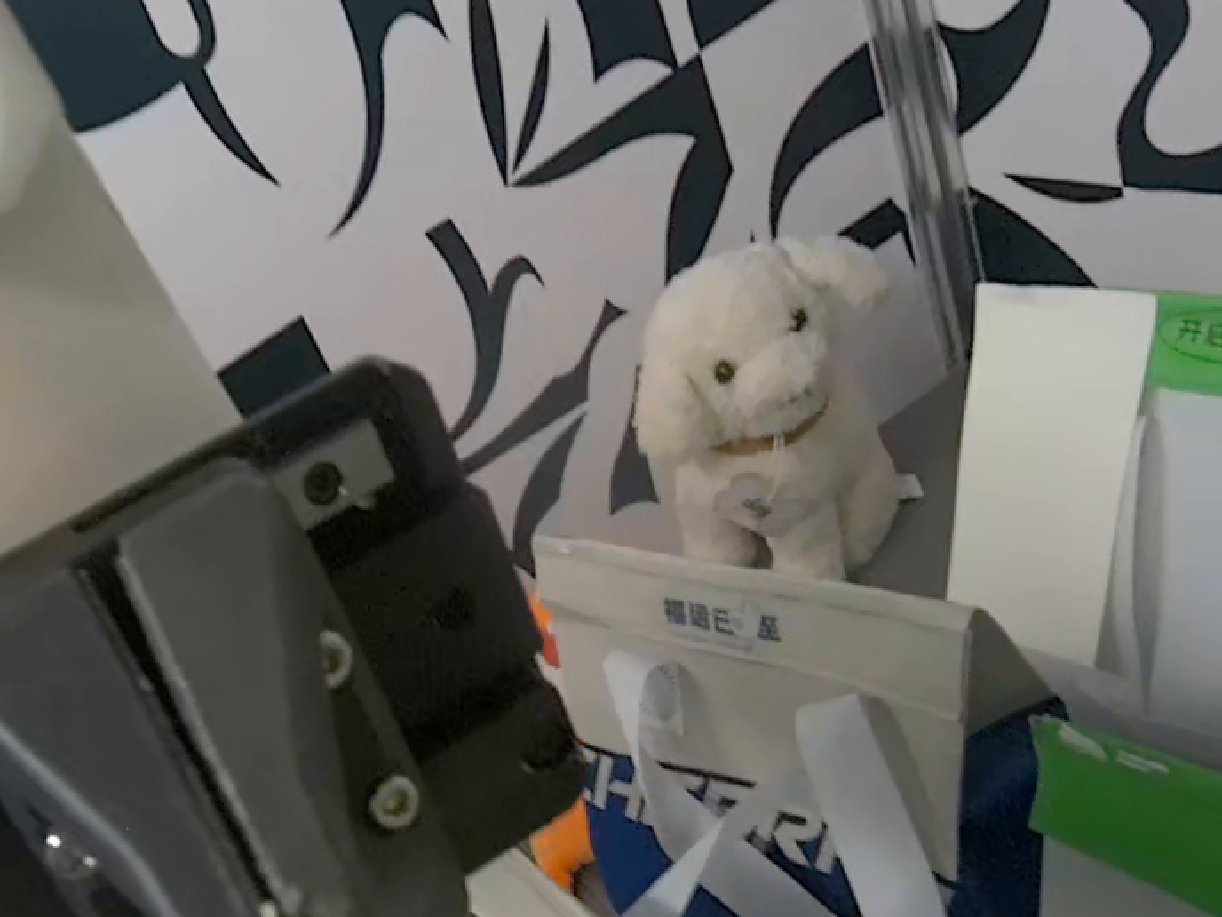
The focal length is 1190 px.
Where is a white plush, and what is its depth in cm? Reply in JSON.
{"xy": [755, 423], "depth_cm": 72.7}
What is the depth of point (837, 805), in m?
0.403
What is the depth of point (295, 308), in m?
0.796
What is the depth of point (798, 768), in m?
0.422
